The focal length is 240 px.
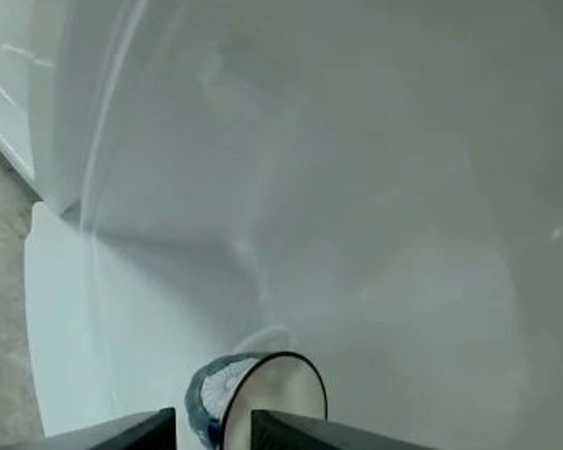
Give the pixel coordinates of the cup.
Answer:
(266, 395)

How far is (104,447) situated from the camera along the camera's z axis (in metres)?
0.040

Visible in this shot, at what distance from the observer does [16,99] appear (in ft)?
0.442

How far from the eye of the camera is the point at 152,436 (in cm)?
5.8

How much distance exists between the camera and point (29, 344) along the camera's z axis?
12.7 cm

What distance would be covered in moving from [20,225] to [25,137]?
0.291 feet

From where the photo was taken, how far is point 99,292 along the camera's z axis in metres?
0.167

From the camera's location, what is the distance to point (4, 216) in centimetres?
15.0

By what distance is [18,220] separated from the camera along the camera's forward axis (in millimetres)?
160

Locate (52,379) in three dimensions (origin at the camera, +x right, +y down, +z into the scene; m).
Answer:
(-0.203, 0.133, 0.126)

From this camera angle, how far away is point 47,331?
0.469ft

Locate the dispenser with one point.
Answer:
(383, 165)

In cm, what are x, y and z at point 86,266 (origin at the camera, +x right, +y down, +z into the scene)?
(-17.3, 3.0, 17.2)

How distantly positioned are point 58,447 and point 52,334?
0.187m
